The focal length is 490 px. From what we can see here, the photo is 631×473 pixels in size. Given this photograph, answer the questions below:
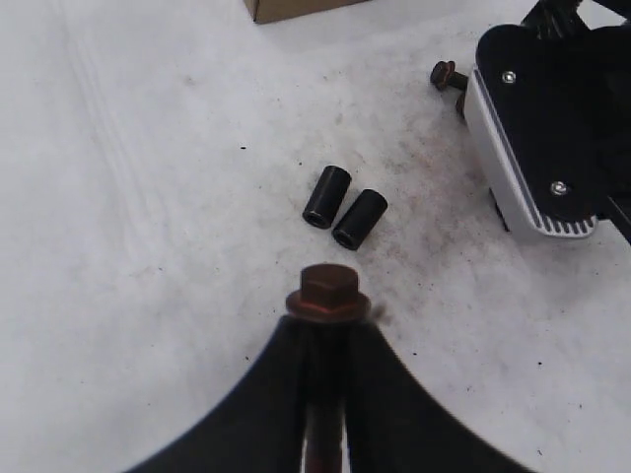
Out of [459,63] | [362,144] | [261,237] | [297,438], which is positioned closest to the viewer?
[297,438]

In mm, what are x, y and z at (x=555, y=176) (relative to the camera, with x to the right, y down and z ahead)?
(87, -14, 178)

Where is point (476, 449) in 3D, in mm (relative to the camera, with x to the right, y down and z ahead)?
(21, 31, 66)

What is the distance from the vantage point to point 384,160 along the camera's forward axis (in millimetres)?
308

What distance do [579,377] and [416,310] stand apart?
102 mm

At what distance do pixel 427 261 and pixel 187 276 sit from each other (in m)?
0.138

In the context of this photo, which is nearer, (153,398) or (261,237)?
(153,398)

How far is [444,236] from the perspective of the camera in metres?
0.298

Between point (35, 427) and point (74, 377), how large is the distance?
0.025 metres

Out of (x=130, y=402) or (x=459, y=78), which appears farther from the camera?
(x=459, y=78)

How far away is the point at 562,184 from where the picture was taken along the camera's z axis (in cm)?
17.9

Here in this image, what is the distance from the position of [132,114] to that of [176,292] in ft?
0.354

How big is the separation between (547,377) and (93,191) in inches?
10.70

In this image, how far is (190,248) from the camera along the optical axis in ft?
0.858

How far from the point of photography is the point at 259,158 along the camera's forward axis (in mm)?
290

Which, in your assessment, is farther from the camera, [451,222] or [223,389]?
[451,222]

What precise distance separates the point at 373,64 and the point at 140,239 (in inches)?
7.52

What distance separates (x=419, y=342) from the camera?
27.0 cm

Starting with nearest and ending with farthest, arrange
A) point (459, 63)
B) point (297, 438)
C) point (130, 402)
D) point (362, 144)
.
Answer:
point (297, 438)
point (130, 402)
point (362, 144)
point (459, 63)

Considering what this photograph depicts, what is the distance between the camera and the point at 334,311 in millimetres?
103

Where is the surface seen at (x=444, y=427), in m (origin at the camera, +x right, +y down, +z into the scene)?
(0.019, 0.031, 0.072)

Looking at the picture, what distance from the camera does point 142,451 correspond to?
224 mm

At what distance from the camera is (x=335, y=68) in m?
0.326
